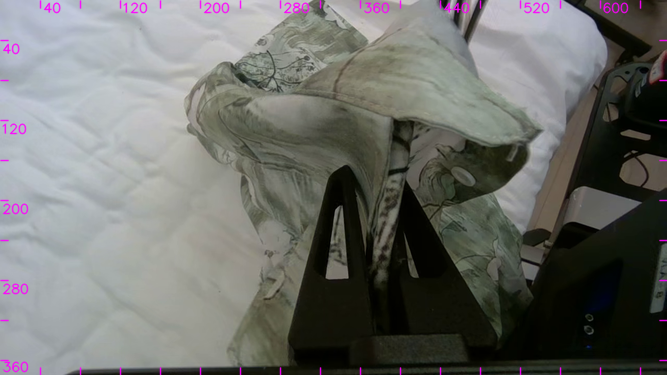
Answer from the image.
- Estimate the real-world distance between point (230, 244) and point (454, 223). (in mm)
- Estimated: 253 millimetres.
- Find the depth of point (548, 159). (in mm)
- Roughly 448 millimetres from the viewpoint.
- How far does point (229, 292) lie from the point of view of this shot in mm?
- I'd say 358 millimetres.
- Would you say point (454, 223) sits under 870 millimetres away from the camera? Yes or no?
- yes
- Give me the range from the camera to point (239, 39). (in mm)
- About 449 millimetres from the camera.
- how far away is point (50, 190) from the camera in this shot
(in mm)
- 364 millimetres.
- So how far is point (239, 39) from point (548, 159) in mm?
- They're about 442 millimetres apart.
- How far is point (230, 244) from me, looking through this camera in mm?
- Approximately 374 millimetres.
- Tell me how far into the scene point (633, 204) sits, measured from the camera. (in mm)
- 402 millimetres.
